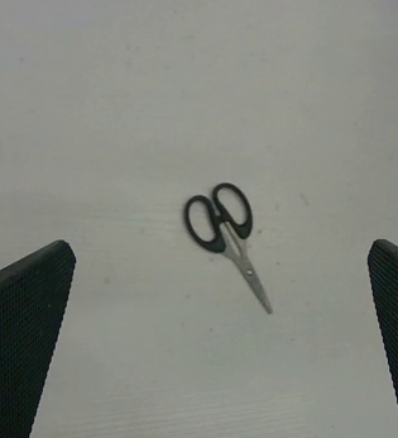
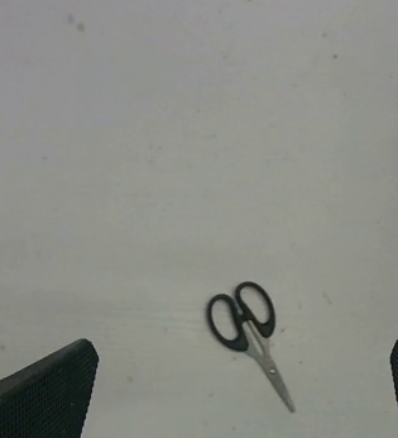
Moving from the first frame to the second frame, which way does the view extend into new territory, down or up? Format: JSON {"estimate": "up"}
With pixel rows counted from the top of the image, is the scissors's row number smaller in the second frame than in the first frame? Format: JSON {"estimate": "no"}
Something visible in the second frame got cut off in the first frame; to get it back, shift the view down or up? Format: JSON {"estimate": "up"}
